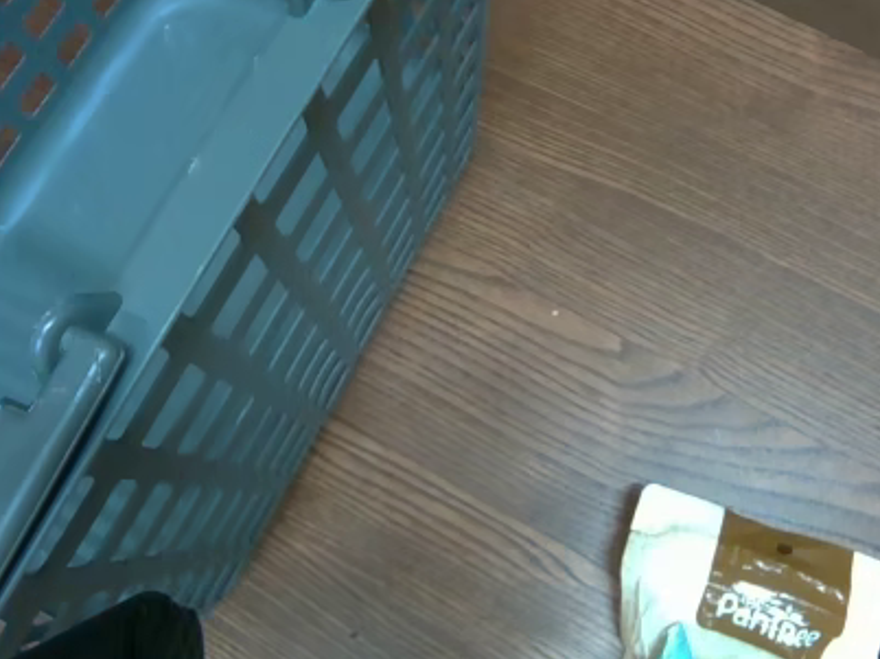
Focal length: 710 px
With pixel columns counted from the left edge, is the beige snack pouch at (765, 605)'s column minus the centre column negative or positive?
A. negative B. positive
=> B
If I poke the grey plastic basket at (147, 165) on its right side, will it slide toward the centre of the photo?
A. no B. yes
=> A
